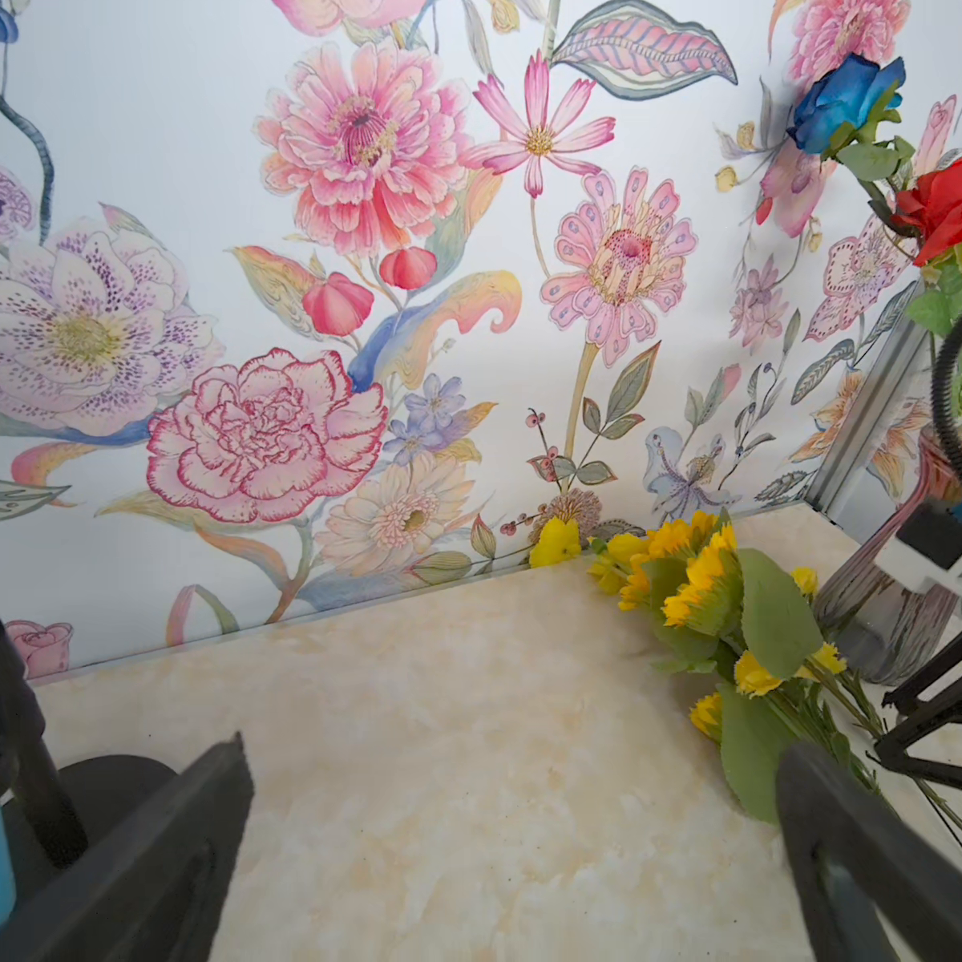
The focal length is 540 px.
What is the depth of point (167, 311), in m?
0.315
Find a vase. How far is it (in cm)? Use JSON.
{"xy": [883, 623], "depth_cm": 49.5}
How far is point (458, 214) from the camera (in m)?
0.365
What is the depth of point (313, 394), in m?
0.381
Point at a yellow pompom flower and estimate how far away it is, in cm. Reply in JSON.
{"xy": [706, 716], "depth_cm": 41.4}
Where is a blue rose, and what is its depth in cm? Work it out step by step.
Pixel: (845, 94)
Endpoints: (826, 74), (866, 123)
Span in the image = sqrt((866 - 826)^2 + (123 - 74)^2) = 63 px
Real span ≈ 4.5 cm
Distance from the camera = focal length * real span / span in the image = 540 * 4.5 / 63 = 38.6 cm
